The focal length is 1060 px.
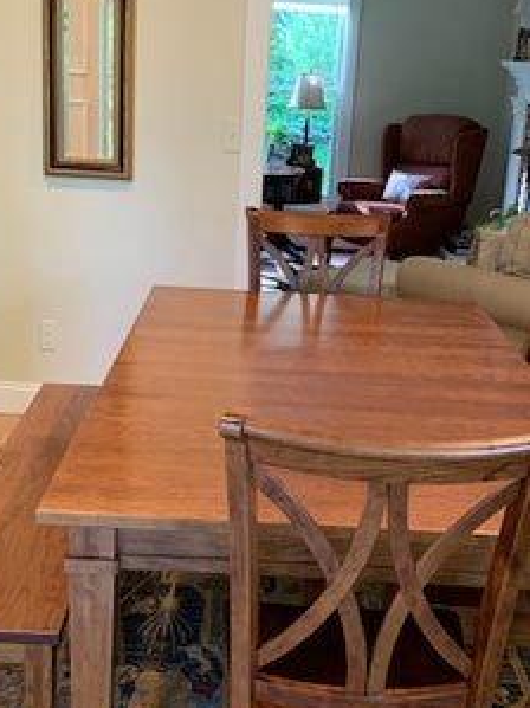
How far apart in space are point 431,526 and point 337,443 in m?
0.38

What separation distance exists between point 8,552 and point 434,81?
7.65m

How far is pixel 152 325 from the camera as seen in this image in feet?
8.79

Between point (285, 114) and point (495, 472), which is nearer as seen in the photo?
point (495, 472)

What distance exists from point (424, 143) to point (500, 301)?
16.1 ft

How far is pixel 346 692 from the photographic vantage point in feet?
5.14

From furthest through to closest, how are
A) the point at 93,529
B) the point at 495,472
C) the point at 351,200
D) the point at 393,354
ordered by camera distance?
the point at 351,200 > the point at 393,354 > the point at 93,529 > the point at 495,472

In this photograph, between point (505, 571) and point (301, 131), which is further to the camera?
point (301, 131)

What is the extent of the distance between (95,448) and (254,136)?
2488mm

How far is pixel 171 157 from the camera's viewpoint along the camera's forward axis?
4.15 m

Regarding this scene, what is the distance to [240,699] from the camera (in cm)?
159

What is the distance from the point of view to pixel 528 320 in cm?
386

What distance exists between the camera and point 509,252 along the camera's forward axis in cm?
410

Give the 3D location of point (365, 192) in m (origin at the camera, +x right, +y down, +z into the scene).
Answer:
(0.82, -1.30, 8.62)

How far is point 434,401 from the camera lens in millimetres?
2189

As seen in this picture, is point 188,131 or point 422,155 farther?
point 422,155

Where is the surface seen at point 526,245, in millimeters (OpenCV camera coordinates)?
(997, -413, 4038)

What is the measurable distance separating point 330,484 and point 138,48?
2.75 meters

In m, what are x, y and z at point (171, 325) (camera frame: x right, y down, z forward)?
(-0.24, -0.07, 2.69)

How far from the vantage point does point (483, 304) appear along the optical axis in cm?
399

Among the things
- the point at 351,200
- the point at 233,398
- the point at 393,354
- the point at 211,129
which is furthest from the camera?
the point at 351,200

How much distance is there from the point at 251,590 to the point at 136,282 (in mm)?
2892

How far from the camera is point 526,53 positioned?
25.2 feet
